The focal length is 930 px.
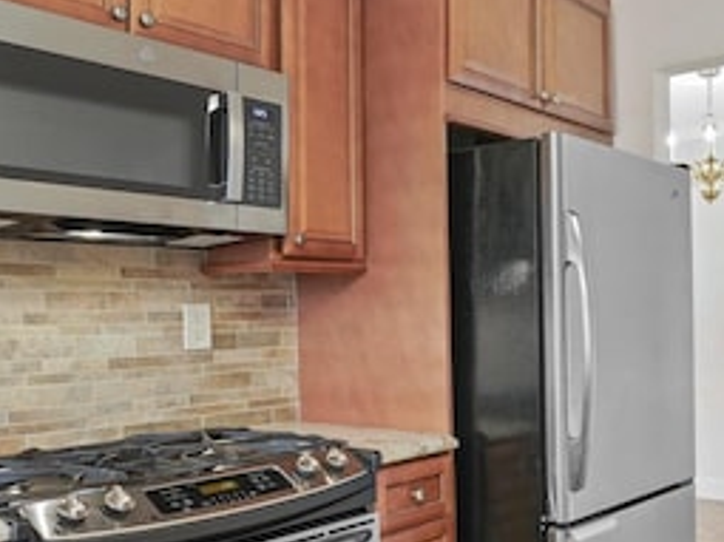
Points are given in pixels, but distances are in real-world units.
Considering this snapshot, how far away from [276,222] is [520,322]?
0.66 meters

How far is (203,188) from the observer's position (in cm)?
227

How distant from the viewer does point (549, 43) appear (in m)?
2.83

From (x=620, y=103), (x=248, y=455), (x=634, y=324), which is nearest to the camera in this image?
(x=248, y=455)

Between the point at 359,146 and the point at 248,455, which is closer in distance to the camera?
the point at 248,455

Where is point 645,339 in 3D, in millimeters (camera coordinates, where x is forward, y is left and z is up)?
(2508, -801, -192)

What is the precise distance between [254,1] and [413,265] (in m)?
0.77

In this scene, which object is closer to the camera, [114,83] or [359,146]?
[114,83]

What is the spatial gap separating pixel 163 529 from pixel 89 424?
75cm

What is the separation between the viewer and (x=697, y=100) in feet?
16.2

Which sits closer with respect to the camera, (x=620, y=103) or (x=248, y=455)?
(x=248, y=455)

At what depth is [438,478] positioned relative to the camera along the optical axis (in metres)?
2.39

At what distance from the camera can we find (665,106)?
3.19 m

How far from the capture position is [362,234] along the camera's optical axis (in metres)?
2.62

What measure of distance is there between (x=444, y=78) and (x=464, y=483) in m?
1.08

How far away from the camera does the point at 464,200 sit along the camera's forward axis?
2.49 metres

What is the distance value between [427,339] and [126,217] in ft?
2.68

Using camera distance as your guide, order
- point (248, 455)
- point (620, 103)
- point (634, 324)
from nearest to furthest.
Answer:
point (248, 455), point (634, 324), point (620, 103)

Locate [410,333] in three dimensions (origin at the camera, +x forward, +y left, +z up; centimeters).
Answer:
(253, -14, -17)

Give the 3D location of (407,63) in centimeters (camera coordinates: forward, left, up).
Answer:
(254, -13, 56)

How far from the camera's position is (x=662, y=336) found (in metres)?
2.58

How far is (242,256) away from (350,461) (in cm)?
67

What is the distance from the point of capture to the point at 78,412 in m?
2.40
